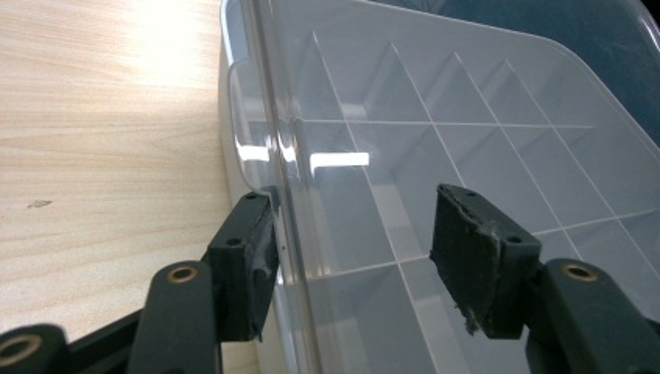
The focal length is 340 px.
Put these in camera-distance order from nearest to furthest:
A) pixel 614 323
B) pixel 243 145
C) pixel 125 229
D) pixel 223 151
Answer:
pixel 614 323 < pixel 243 145 < pixel 125 229 < pixel 223 151

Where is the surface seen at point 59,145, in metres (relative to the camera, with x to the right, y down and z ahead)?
(-0.145, -0.022, 0.180)

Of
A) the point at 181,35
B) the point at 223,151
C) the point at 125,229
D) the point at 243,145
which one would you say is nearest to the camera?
the point at 243,145

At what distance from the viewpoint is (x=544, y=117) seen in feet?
0.870

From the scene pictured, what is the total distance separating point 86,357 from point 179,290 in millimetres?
17

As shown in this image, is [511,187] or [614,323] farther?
[511,187]

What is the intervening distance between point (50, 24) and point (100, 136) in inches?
3.66

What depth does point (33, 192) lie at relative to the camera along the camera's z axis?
0.164m

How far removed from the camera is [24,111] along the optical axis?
0.182 m

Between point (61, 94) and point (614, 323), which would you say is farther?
point (61, 94)

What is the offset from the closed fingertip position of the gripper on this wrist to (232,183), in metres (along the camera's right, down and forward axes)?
(-0.063, -0.010, 0.070)

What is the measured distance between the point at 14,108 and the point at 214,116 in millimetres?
103

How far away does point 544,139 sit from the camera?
0.840 ft

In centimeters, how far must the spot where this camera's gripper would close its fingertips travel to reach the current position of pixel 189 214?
11.4

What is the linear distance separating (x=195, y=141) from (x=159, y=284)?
0.164 metres

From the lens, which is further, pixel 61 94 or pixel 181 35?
pixel 181 35

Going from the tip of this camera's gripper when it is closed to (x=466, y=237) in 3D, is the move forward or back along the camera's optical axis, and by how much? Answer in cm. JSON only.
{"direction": "back", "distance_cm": 3.2}

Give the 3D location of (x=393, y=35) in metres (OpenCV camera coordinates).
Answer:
(0.043, -0.105, 0.233)

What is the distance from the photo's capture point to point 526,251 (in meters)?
0.069

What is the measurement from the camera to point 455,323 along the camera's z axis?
0.200 meters

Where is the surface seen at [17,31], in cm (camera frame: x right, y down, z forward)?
(-18.9, -9.4, 20.4)

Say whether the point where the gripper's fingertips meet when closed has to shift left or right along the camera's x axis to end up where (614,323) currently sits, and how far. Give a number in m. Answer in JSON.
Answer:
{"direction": "right", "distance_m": 0.035}

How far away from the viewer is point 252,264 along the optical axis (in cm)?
7.4

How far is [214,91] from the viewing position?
0.235 metres

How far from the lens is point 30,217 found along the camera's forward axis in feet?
0.520

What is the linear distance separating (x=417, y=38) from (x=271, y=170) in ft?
0.621

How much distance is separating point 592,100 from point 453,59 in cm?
12.5
